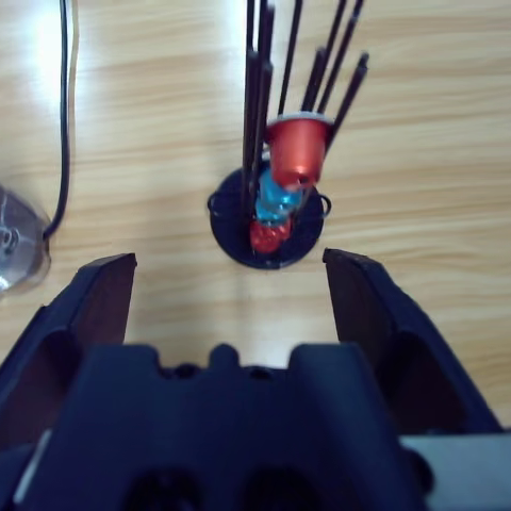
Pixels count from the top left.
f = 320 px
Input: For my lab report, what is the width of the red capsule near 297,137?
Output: approx. 2.7 cm
